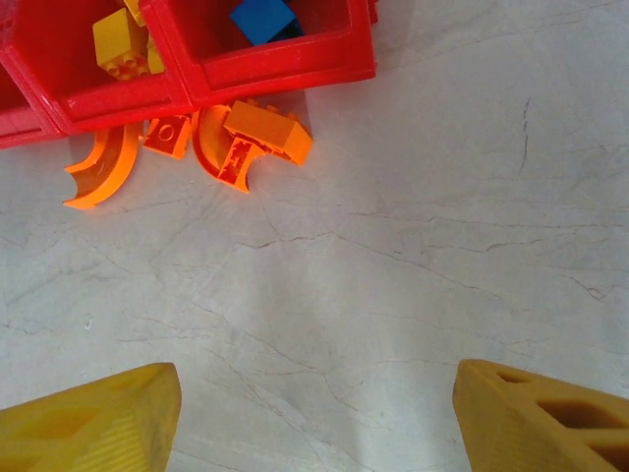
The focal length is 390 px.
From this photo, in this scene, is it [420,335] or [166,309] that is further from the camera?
[166,309]

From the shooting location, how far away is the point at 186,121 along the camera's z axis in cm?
28.1

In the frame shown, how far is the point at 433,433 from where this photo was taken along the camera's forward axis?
0.680 feet

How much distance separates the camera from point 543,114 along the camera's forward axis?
0.22m

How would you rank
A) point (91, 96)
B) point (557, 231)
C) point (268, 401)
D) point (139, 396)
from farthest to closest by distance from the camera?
point (91, 96)
point (268, 401)
point (557, 231)
point (139, 396)

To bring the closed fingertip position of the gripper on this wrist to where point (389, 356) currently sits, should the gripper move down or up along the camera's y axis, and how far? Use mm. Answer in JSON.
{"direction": "down", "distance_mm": 33}

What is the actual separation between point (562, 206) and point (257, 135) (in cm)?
17.8

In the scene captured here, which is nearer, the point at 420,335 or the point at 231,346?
the point at 420,335

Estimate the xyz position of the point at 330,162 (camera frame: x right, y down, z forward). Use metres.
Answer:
(0.014, -0.049, 0.253)

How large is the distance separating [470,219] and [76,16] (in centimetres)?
32.8

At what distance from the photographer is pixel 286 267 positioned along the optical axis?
0.824ft

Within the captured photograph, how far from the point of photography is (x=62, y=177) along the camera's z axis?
13.09 inches

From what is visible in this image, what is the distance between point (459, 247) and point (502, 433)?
158 mm

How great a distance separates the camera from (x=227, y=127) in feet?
0.81

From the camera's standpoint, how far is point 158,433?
0.08 metres

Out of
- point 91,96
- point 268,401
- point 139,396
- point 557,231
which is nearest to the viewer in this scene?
point 139,396

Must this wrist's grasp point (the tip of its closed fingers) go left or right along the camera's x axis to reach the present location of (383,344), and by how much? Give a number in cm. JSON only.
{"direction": "right", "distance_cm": 4.1}

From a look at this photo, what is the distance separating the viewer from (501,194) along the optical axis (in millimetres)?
216

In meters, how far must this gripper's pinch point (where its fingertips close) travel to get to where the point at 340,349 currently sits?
0.14

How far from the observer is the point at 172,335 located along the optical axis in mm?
270

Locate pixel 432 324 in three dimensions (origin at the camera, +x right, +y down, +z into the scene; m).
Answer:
(0.069, 0.049, 0.217)

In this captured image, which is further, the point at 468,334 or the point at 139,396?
the point at 468,334

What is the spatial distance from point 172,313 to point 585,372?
0.817 feet

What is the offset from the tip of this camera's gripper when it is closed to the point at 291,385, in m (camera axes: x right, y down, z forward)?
(-0.013, 0.056, 0.144)

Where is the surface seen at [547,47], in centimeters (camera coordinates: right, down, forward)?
(13.8, -11.0, 22.1)

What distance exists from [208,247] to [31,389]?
0.626ft

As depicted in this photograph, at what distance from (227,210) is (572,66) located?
0.746 feet
